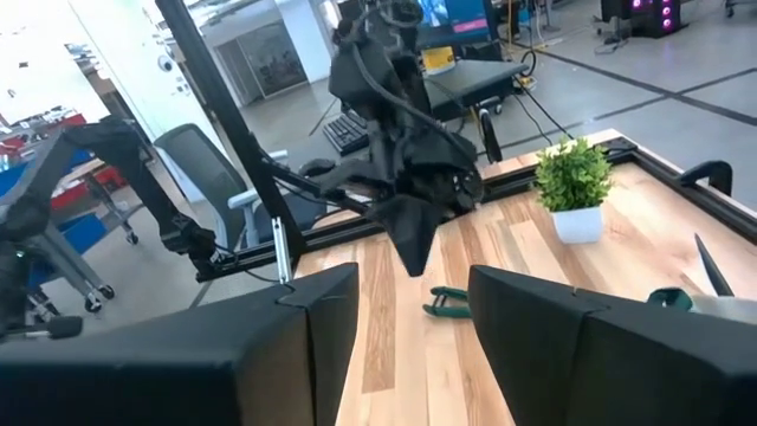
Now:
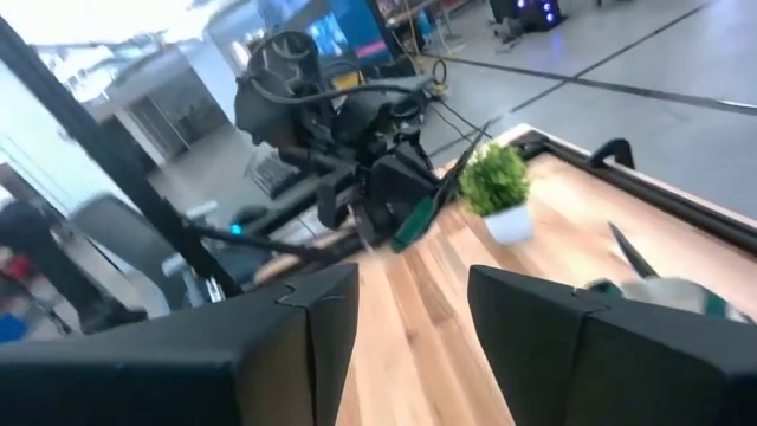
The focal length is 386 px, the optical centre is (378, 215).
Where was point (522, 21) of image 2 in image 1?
[632, 23]
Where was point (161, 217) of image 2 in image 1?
[246, 152]
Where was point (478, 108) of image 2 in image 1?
[562, 108]
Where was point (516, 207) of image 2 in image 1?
[589, 209]
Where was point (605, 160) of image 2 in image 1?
[697, 181]
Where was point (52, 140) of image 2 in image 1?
[152, 68]
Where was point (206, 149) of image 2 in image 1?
[281, 101]
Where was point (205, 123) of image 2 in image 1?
[284, 76]
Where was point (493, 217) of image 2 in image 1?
[563, 214]
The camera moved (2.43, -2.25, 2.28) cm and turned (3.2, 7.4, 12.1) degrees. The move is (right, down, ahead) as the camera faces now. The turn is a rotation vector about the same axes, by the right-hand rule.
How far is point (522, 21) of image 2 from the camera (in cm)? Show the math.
In image 1: (632, 23)
Lens distortion: small
Without the rotation = (632, 23) rotated by (-3.2, -7.4, -12.1) degrees = (522, 21)
Shift in x = 522 − 522 = 0 px, too small to triangulate
Depth by eye ≈ 460.4 cm
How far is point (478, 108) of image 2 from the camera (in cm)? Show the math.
In image 1: (562, 108)
Lens distortion: small
Without the rotation = (562, 108) rotated by (-3.2, -7.4, -12.1) degrees = (480, 106)
Shift in x = 480 − 478 = 2 px, too small to triangulate
Depth by eye ≈ 355.1 cm
